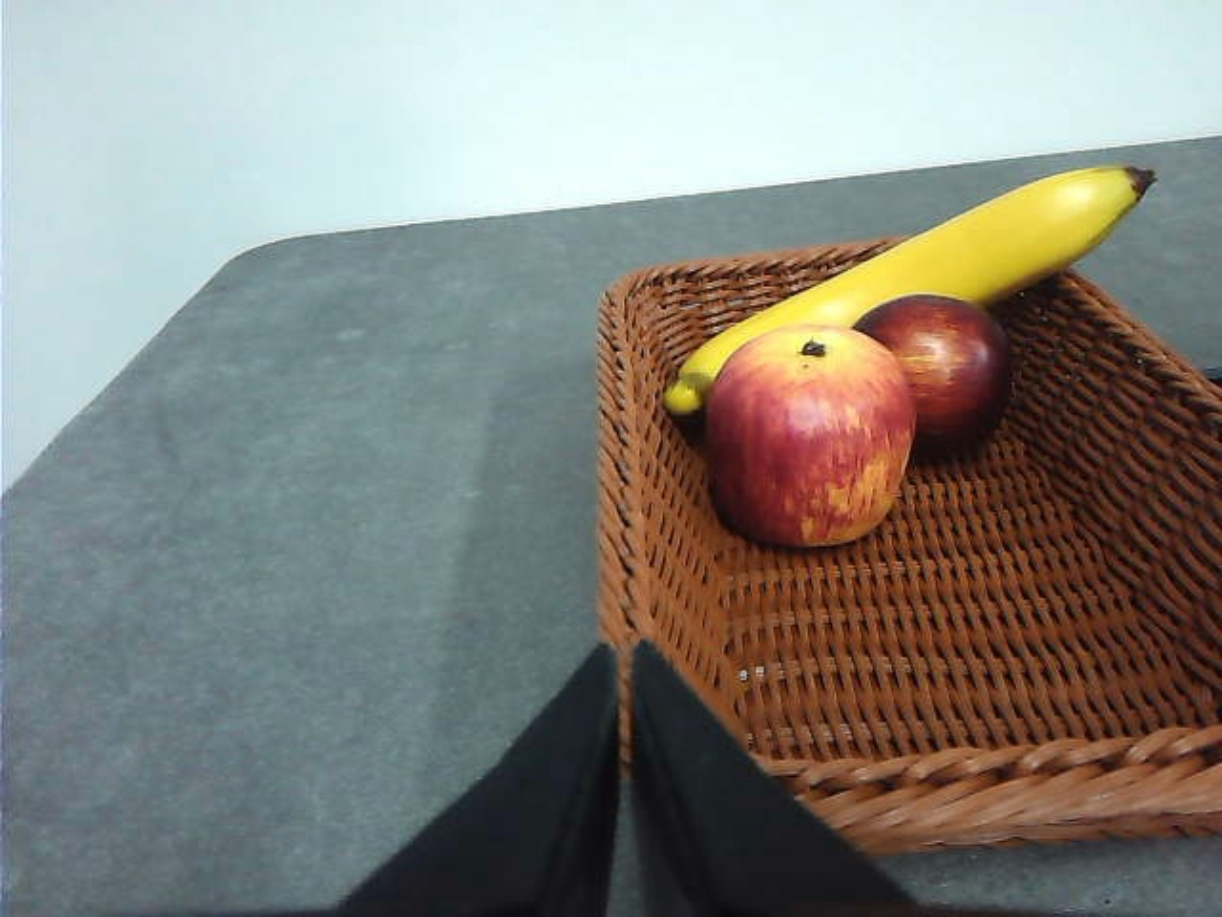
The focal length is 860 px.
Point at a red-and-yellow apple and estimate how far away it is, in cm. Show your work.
Pixel: (808, 411)
Opposite edges: (809, 325), (809, 545)
Size in pixels = 545 - 325 = 220 px
Real size: about 7.4 cm
Distance from the camera = focal length * real size / size in pixels = 860 * 7.4 / 220 = 28.9 cm
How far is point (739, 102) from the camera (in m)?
0.670
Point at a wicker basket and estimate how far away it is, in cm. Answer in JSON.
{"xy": [990, 669], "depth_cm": 25.5}
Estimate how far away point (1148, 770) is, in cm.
17.0
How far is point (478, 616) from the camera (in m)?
0.306
